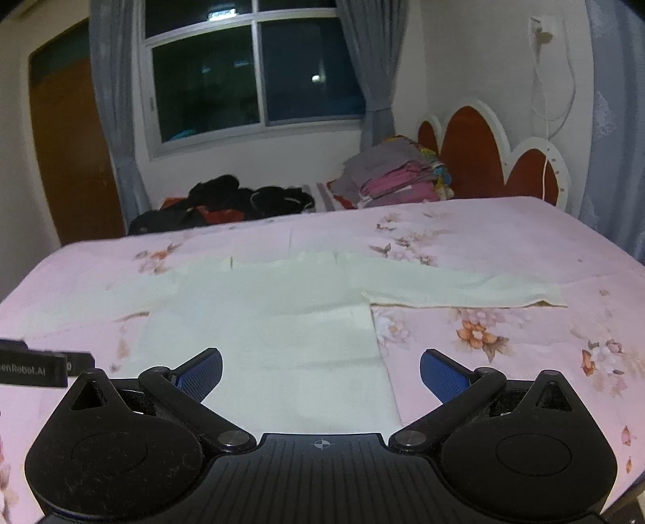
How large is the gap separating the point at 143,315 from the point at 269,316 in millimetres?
243

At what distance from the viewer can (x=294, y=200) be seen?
1.58 meters

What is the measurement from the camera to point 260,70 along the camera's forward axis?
1758 millimetres

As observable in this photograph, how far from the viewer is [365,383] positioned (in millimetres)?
341

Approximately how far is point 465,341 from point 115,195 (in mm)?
2547

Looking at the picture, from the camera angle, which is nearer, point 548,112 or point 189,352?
point 189,352

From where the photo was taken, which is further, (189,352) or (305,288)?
(305,288)

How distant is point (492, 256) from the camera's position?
57.1 centimetres

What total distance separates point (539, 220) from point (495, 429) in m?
0.91

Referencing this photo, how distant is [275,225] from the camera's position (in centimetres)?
75.5

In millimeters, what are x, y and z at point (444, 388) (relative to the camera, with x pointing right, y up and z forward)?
(48, -43, 106)

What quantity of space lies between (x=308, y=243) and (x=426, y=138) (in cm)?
170.8

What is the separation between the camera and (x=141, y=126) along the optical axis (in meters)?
1.75

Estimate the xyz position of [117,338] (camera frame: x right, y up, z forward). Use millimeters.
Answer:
(-352, -103, 419)

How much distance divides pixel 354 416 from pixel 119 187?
232.8cm

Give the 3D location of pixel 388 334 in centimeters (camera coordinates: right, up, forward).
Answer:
(9.3, -8.0, 41.6)

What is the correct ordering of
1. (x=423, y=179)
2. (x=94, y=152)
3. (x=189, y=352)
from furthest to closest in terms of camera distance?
1. (x=94, y=152)
2. (x=423, y=179)
3. (x=189, y=352)

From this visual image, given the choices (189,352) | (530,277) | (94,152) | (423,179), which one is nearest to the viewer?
(189,352)

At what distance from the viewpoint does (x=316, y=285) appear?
0.52 meters

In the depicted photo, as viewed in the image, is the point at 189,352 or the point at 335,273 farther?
the point at 335,273

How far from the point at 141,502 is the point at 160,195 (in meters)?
2.44

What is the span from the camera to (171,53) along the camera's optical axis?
155.6 cm

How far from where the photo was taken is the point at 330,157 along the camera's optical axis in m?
2.12
